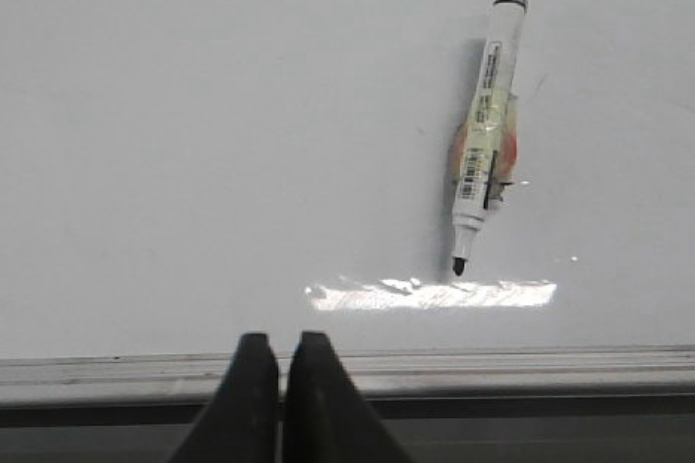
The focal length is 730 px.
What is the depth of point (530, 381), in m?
0.326
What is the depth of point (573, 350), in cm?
32.9
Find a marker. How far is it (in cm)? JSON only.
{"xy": [485, 148], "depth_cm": 33.3}
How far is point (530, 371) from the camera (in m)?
0.326
